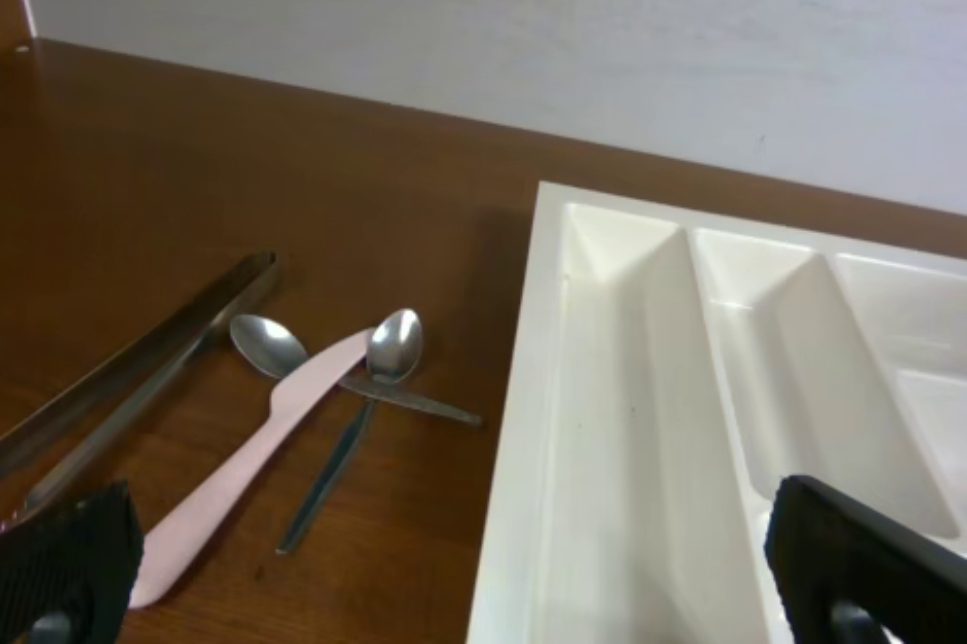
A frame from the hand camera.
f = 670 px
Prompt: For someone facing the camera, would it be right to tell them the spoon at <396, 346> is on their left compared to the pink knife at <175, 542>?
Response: Yes.

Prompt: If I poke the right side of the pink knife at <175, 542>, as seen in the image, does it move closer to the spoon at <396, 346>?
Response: No.

